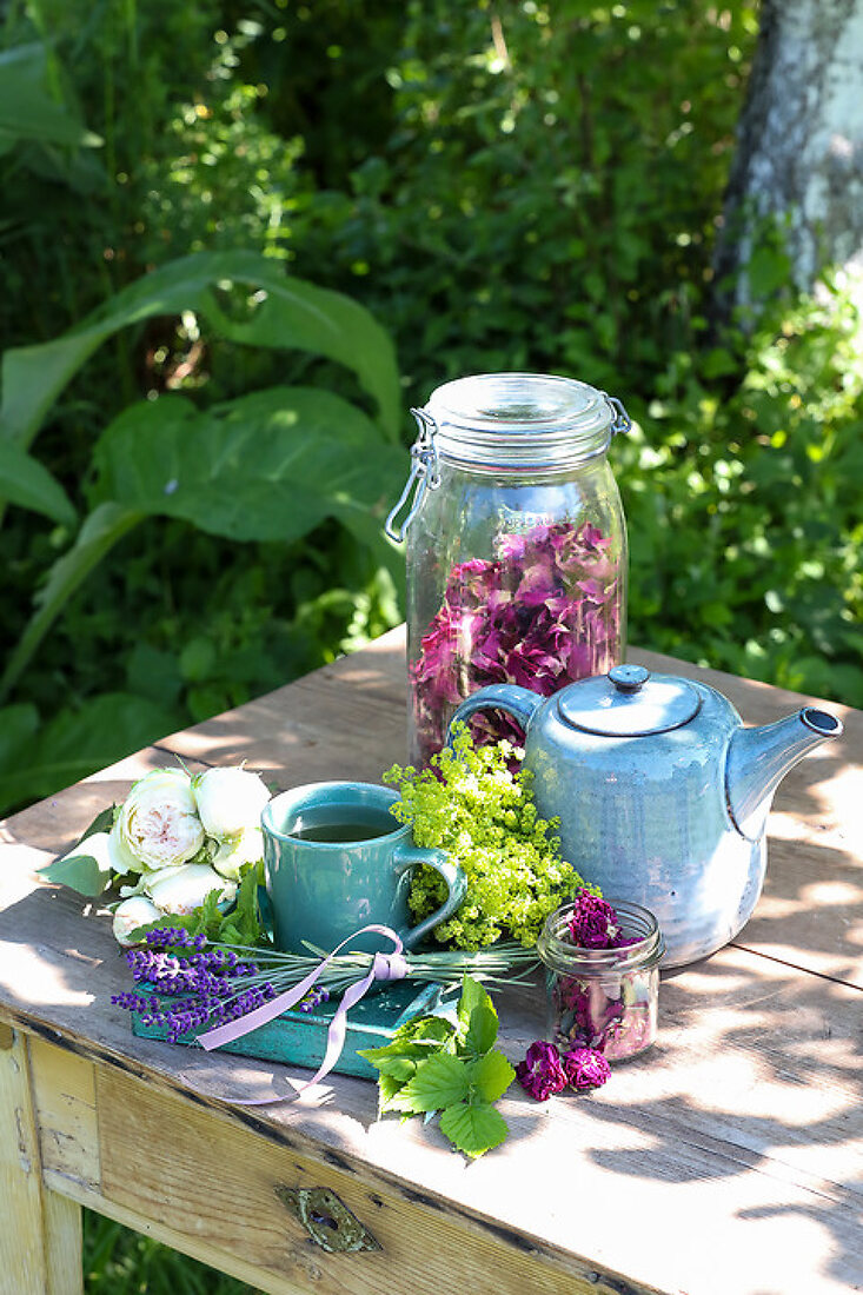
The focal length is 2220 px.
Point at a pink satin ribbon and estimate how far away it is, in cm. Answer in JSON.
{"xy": [297, 993], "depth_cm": 120.2}
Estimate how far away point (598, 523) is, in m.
1.381
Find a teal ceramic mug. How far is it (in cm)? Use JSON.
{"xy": [346, 868], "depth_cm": 124.3}
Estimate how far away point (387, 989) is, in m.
1.252
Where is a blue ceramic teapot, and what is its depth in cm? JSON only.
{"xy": [657, 790], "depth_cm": 123.1}
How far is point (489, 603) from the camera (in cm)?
136.2
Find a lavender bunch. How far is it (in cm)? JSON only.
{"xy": [271, 974], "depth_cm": 123.0}
